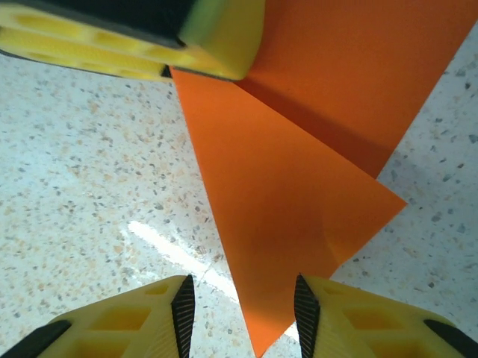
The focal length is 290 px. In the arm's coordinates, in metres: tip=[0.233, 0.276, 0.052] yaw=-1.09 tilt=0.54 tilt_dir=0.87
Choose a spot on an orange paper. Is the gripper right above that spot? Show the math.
Orange paper: at (296, 209)
Going straight down, the gripper lands at: (263, 263)
Error right in the picture ≈ 0.015 m
Error up in the picture ≈ 0.024 m
Picture right, in the arm's axes = (cos(yaw), sin(yaw)) = (cos(-1.09), sin(-1.09)) = (0.462, -0.887)
Picture up, in the arm's axes = (-sin(yaw), cos(yaw)) = (0.887, 0.462)
Move = error right * picture right + error up * picture up = 0.015 * (0.462, -0.887) + 0.024 * (0.887, 0.462) = (0.028, -0.002) m
Goal = tip + move = (0.233, 0.276) + (0.028, -0.002) = (0.261, 0.274) m
Distance to move = sqrt(0.028^2 + (-0.002)^2) = 0.028 m
Lined up (within 0.02 m)? 0.028 >= 0.02, so no
